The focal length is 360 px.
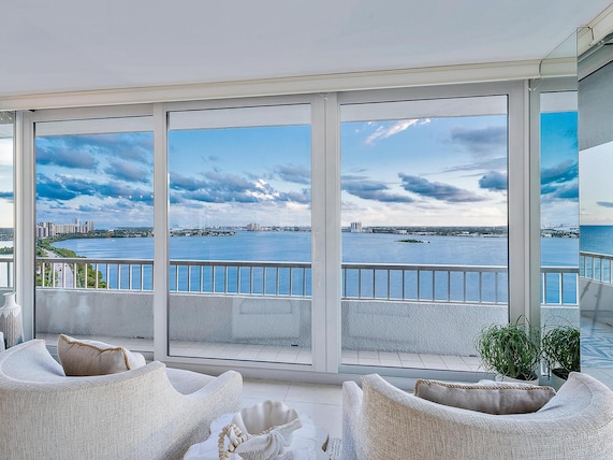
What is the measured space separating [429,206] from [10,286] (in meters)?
3.94

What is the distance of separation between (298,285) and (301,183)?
88 cm

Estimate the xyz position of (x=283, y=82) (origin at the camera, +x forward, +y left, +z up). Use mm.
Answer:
(2877, 180, 1176)

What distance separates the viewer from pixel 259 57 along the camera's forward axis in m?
2.49

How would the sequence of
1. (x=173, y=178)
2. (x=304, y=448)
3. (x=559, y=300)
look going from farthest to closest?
(x=173, y=178)
(x=559, y=300)
(x=304, y=448)

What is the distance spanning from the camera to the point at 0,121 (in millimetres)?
3336

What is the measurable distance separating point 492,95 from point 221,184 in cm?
234

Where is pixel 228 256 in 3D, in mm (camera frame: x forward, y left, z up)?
(3229, 703, -236)

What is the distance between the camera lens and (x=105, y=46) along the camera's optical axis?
2278 mm

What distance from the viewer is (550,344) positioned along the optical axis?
252cm

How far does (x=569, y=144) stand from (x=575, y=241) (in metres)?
0.66

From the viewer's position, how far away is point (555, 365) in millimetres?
2545

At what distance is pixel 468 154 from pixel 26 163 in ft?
13.3

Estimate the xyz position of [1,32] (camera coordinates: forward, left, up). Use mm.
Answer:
(2097, 1791, 1157)

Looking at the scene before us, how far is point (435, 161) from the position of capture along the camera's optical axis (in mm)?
2946

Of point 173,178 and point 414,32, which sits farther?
point 173,178

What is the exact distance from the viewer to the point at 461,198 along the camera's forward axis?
2933 millimetres

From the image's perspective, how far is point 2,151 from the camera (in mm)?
3364

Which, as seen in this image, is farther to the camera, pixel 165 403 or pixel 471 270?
pixel 471 270

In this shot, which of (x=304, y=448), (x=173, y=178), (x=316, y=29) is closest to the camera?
(x=304, y=448)

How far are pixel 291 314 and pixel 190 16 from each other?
7.55 ft

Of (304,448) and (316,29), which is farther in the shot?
(316,29)

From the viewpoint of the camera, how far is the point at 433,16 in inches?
79.5
